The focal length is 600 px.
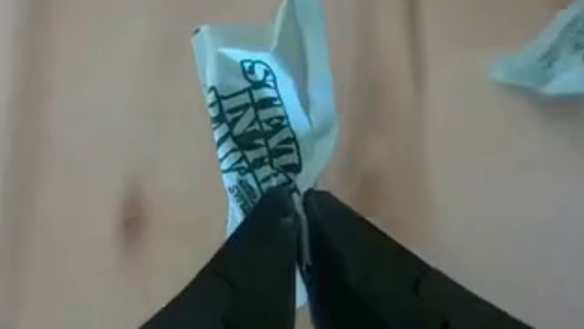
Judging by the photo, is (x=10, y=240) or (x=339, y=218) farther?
(x=10, y=240)

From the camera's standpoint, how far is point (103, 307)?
17.0 cm

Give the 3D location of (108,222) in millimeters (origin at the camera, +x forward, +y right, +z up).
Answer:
(175, -54, -17)

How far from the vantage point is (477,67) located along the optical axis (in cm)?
16.1

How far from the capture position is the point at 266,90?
112 millimetres

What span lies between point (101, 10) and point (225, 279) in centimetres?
14.5

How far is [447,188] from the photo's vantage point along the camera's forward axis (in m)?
0.16

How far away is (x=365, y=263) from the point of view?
0.259ft

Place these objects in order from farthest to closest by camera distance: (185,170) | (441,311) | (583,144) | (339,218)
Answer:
1. (185,170)
2. (583,144)
3. (339,218)
4. (441,311)

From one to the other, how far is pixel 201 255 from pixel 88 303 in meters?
0.04

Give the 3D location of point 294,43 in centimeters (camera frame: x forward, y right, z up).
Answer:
(11.3, 0.0, 2.3)

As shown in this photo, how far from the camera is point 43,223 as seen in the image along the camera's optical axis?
179mm

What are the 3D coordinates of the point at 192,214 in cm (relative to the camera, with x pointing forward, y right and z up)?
(17.0, -2.8, -1.4)

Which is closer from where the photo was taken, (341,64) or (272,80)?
(272,80)

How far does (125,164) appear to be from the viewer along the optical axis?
17.7 cm

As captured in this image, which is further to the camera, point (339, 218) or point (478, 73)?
point (478, 73)

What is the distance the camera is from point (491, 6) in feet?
0.54

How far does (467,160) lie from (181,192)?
0.08 metres

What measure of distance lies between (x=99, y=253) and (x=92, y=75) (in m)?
0.06

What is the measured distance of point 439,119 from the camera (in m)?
0.16

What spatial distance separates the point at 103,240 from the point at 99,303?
1.8 centimetres

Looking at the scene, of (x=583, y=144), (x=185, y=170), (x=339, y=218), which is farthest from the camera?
(x=185, y=170)

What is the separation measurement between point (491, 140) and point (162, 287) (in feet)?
0.31
